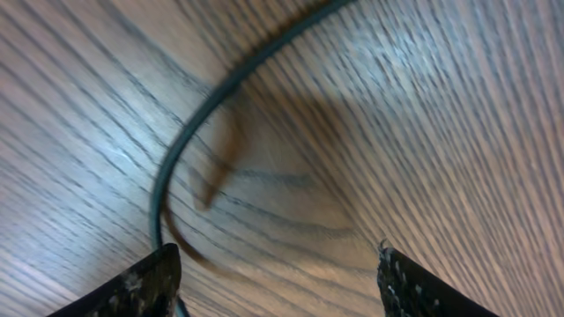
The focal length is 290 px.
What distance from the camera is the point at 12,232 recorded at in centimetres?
11.3

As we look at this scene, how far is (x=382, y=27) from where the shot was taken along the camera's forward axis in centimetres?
8.1

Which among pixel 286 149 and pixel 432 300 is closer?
pixel 432 300

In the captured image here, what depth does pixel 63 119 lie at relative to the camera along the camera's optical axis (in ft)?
0.30

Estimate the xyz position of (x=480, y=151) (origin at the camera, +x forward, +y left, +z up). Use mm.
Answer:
(98, -69, 3)

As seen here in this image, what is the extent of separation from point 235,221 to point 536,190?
0.375 feet

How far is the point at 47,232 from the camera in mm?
113

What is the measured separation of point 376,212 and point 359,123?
0.124ft

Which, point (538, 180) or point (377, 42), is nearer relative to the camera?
point (377, 42)

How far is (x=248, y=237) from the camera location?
0.12 m

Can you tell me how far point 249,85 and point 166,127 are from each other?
31mm

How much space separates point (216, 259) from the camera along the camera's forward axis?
0.12 metres

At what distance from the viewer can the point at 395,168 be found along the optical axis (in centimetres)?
10.1

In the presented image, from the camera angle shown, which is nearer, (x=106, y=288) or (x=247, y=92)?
(x=106, y=288)

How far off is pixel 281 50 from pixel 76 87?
2.54 inches

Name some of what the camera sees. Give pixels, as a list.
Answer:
- strand (181, 136)

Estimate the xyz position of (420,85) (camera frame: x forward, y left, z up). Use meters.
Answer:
(0.088, -0.043, 0.023)

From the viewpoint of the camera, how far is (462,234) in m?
0.12
